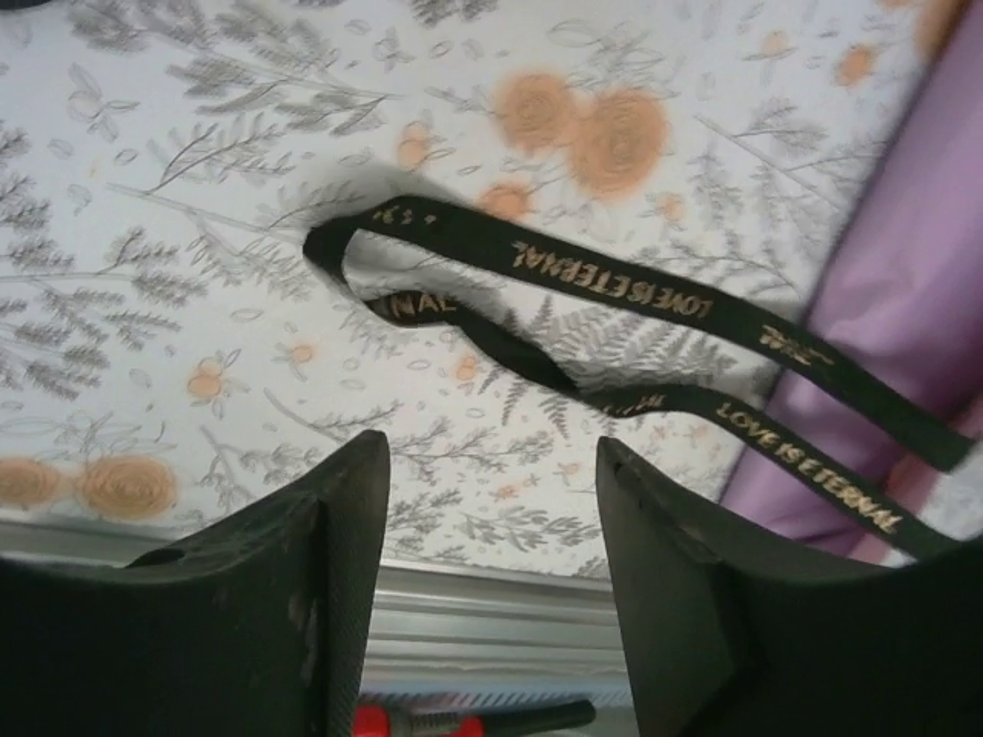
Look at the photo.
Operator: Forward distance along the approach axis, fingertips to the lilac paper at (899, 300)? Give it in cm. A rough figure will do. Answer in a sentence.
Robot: It's 16 cm.
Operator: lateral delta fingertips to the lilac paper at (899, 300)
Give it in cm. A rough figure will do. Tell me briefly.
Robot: Estimate: 22 cm right.
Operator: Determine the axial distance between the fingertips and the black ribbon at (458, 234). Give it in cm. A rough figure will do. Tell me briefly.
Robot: 12 cm or so.
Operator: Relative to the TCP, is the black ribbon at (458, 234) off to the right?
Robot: No.
